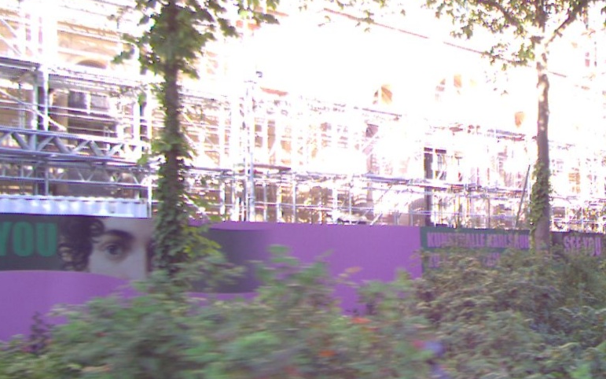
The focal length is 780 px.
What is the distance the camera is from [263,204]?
22156 mm

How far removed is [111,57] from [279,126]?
42.3 ft

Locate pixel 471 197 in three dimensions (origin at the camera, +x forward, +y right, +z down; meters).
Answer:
(26.55, 5.85, 0.26)

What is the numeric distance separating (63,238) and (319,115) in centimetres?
1607

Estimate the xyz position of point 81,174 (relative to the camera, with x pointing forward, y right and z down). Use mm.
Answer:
(23069, -6155, -386)

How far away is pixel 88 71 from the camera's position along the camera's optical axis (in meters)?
20.1

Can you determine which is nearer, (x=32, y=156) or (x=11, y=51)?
(x=32, y=156)

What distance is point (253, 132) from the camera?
2285 cm

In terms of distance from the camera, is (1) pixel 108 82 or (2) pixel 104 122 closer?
(1) pixel 108 82

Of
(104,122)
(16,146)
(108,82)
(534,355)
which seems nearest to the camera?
(534,355)

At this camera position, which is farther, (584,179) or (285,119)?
(584,179)

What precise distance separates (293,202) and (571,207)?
63.1 ft

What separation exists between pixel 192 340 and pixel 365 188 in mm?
21146

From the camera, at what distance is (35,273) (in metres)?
8.90

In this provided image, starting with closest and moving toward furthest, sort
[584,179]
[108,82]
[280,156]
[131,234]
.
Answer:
[131,234], [108,82], [280,156], [584,179]

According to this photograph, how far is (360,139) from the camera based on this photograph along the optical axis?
1009 inches

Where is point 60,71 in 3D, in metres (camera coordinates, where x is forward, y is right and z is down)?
(19.97, -5.77, -2.70)

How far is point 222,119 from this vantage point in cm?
2461

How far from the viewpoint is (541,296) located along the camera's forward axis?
23.9 ft

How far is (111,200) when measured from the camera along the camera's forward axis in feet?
55.5

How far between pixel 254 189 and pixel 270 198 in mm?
2012

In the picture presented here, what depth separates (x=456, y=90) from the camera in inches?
1183

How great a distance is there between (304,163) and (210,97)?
11.8 ft
